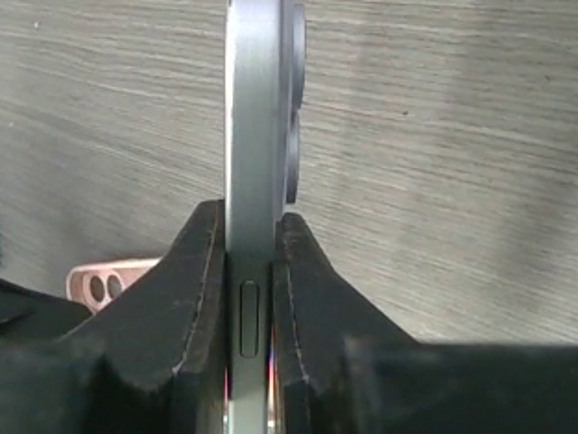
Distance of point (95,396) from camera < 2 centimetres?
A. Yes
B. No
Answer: B
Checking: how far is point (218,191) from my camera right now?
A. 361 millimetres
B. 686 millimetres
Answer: A
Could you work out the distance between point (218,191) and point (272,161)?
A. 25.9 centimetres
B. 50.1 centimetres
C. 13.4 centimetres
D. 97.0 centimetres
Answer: A
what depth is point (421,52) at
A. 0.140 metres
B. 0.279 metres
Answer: B
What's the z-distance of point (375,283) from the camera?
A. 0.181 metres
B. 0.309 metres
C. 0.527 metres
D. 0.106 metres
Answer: B
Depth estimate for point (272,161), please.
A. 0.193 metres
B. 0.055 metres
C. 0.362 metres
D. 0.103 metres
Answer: D
